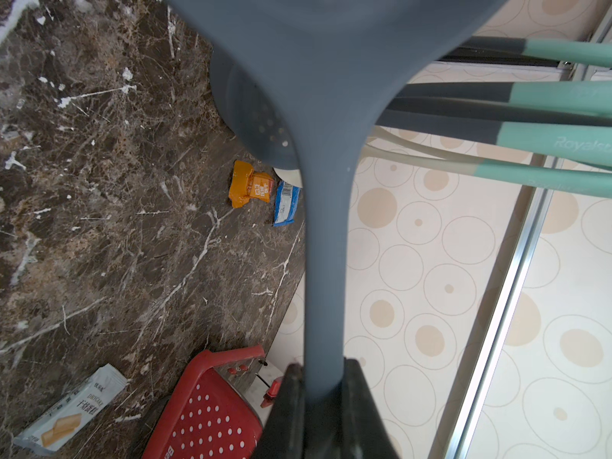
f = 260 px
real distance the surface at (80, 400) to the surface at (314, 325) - 373 mm
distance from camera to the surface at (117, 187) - 278 mm
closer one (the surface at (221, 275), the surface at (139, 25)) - The surface at (139, 25)
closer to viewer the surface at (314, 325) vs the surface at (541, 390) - The surface at (314, 325)
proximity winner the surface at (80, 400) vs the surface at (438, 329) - The surface at (80, 400)
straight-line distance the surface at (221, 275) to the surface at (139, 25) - 310 mm
